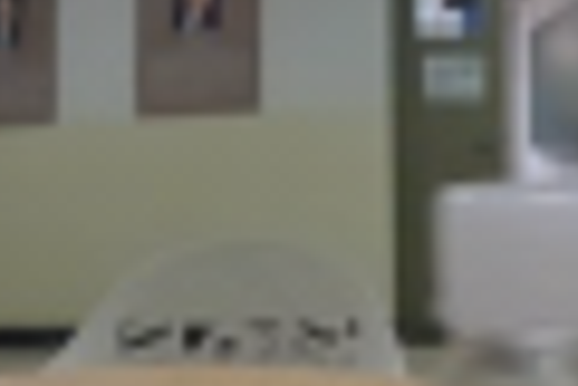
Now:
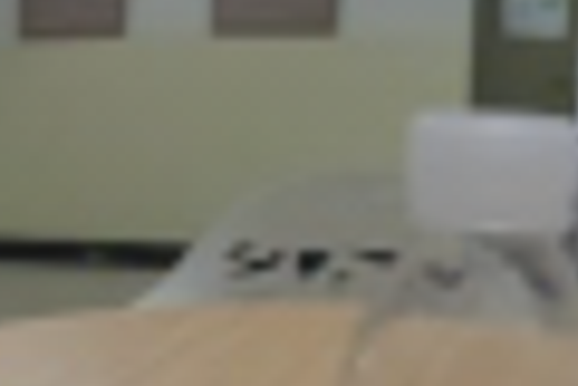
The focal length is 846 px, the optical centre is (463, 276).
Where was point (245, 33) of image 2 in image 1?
[169, 113]
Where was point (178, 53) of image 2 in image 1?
[105, 135]
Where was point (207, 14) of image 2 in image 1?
[132, 96]
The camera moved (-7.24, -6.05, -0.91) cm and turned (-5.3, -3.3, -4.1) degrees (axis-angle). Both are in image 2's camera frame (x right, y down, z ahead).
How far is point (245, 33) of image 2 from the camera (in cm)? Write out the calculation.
Match in image 1: (169, 113)
Lens distortion: too large to triangulate
Estimated depth ~ 380.9 cm
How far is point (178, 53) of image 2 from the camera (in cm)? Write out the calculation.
Match in image 1: (105, 135)
Lens distortion: too large to triangulate
Estimated depth ~ 379.7 cm
